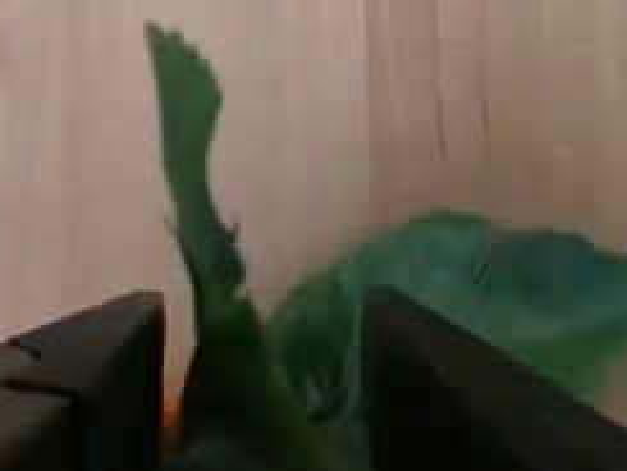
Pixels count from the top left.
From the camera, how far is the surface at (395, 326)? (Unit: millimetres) It's 96 mm away.
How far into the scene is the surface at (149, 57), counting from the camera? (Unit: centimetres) 13.3 cm or so.
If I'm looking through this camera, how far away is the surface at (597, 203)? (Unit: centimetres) 11.8 cm, roughly.
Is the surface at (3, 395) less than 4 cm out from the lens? No
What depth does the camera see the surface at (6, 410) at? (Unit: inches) The surface at (6, 410) sits about 2.3 in away.
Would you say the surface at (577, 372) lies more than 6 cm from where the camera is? Yes
